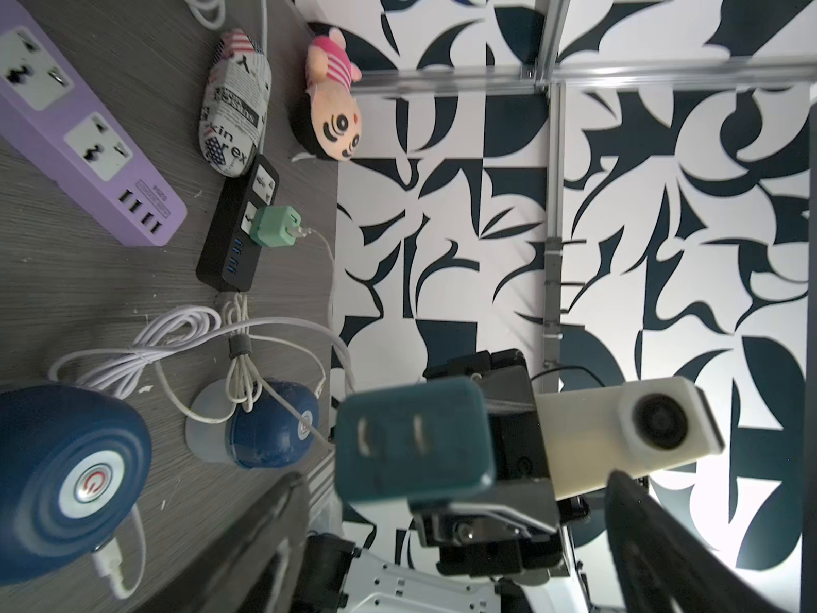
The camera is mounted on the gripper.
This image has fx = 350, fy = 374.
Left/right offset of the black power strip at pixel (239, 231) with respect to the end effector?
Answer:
That's 237 millimeters left.
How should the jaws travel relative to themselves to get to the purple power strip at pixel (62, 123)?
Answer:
253 millimeters left, 81 millimeters up and 187 millimeters forward from the fingertips.
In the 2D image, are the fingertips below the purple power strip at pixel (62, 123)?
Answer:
Yes.
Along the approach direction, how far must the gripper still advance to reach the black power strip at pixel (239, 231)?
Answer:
319 millimeters along the approach axis.
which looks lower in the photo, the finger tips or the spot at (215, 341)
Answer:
The finger tips are lower in the photo.
